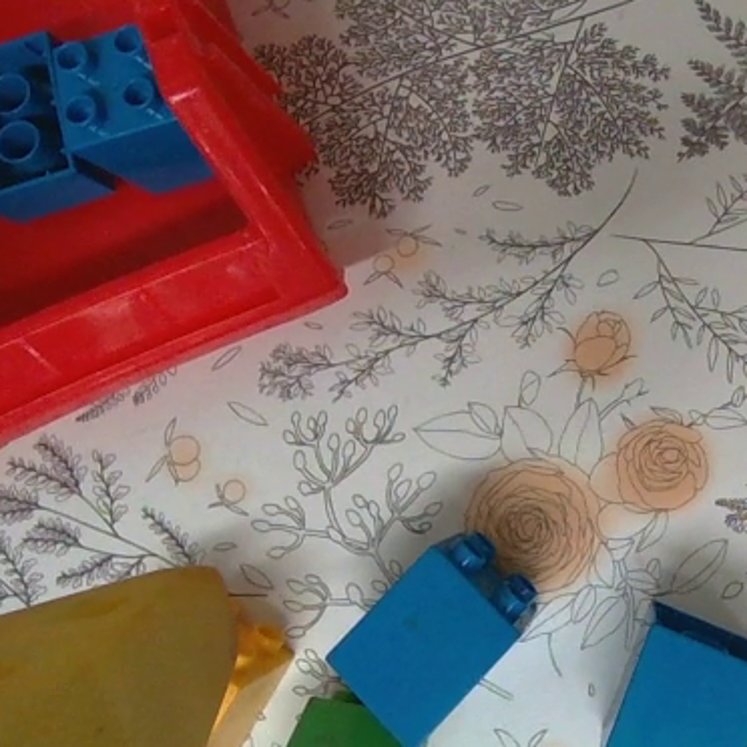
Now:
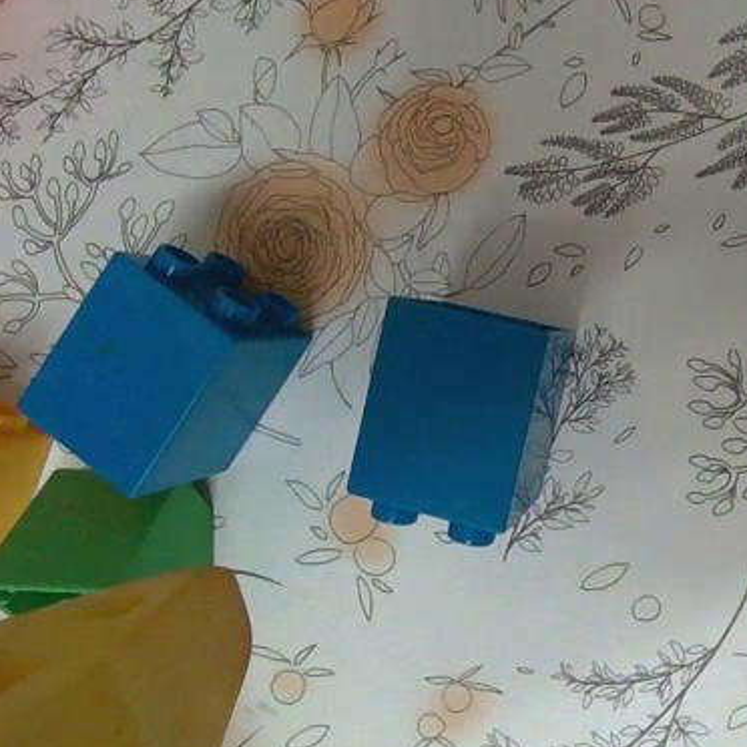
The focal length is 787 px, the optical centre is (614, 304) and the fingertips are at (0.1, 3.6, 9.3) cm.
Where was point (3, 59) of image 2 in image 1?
[310, 327]
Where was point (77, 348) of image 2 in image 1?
[386, 617]
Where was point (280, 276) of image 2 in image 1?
[517, 553]
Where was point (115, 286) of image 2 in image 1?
[426, 570]
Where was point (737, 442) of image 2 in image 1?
out of view
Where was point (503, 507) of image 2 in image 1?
out of view
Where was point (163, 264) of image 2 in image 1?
[461, 555]
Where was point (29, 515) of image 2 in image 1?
[295, 742]
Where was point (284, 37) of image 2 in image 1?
[550, 358]
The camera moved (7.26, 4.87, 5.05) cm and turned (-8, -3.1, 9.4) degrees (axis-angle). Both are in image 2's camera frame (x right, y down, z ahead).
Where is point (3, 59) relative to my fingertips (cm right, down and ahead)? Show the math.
In image 1: (310, 327)
Lens distortion: small
Without the rotation = (310, 327) rotated by (8, 3.1, -9.4) degrees = (356, 263)
Parallax in x = 356 - 3 = 353 px
Pixels from centre = 356 - 614 = -258 px
Depth = (focal length * move right - pixels from centre * move ahead) / parallax = (787 * 7.26 - (-258) * 5.05) / 353 = (5713.62 - (-1302.9)) / 353 = 7016.52 / 353 = 19.9 cm
Right of the camera ≈ -15.7 cm
Down from the camera ≈ -6.3 cm
From the fingertips = (right, down, depth) - fingertips = (-15.7, -6.3, 19.9) - (0.1, 3.6, 9.3) = (-15.8, -9.9, 10.6) cm
Is that point where the fingertips would close? no
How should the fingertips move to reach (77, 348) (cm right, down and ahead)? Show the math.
In image 1: (386, 617)
Lens distortion: small
Without the rotation = (386, 617) rotated by (8, 3.1, -9.4) degrees = (483, 520)
Parallax in x = 483 - 77 = 406 px
Pixels from centre = 483 - 614 = -131 px
Depth = (focal length * move right - pixels from centre * move ahead) / parallax = (787 * 7.26 - (-131) * 5.05) / 406 = (5713.62 - (-661.55)) / 406 = 6375.17 / 406 = 15.7 cm
Right of the camera ≈ -10.9 cm
Down from the camera ≈ 0.9 cm
From the fingertips = (right, down, depth) - fingertips = (-10.9, 0.9, 15.7) - (0.1, 3.6, 9.3) = (-11.0, -2.7, 6.4) cm
Is that point where the fingertips would close? no
